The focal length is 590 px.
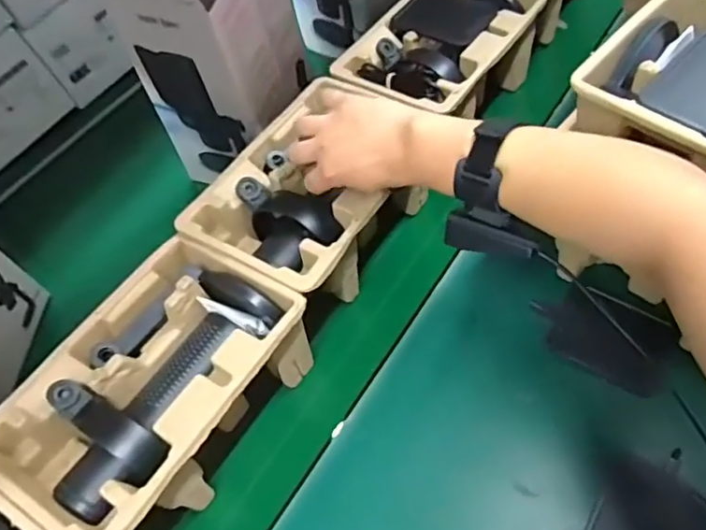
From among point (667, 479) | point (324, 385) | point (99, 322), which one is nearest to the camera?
point (667, 479)

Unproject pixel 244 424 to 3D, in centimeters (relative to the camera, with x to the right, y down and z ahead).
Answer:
(-9.3, 14.4, 53.3)

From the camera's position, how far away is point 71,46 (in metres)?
0.77

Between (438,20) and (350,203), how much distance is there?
27.1cm

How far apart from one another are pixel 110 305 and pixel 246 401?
13.8 centimetres

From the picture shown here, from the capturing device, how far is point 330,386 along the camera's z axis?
57.3cm

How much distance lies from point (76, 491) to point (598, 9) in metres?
0.79

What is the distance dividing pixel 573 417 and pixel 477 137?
0.26m

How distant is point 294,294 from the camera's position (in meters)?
0.47

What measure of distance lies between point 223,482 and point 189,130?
36.6 centimetres

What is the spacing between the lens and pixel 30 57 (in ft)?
2.42

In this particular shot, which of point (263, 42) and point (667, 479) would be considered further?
point (263, 42)

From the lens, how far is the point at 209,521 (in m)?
0.50

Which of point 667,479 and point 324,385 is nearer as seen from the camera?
point 667,479

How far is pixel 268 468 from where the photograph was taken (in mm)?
537

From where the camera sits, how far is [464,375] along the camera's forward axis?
1.700 feet

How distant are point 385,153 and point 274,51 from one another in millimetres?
222

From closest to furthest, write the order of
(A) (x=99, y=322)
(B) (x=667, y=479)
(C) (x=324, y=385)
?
1. (B) (x=667, y=479)
2. (A) (x=99, y=322)
3. (C) (x=324, y=385)

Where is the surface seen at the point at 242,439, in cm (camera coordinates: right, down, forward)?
(-9.4, 15.6, 53.1)

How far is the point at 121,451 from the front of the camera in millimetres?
434

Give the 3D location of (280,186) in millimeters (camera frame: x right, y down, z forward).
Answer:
(-63, -70, 555)

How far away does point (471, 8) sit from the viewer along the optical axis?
0.66m
